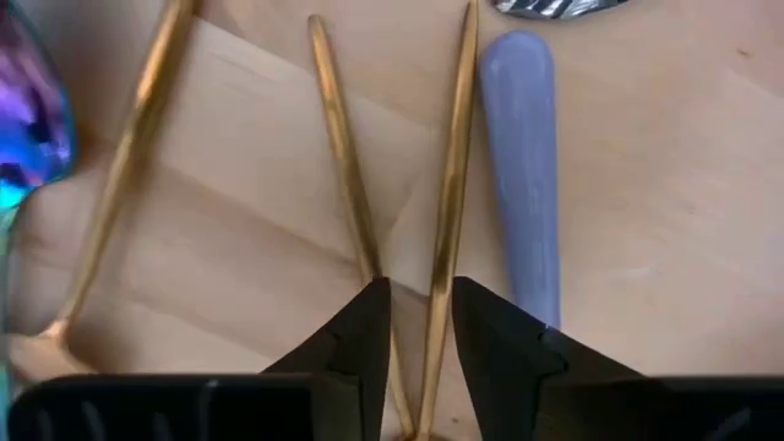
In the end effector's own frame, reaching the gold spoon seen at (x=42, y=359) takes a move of 125mm left, 33mm down and 10mm forward.
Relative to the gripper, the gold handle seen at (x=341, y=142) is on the left.
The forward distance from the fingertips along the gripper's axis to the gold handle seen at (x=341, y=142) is 13mm.
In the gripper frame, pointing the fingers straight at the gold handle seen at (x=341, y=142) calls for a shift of 24mm left and 38mm up.
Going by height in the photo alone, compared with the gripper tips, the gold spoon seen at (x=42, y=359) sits lower.
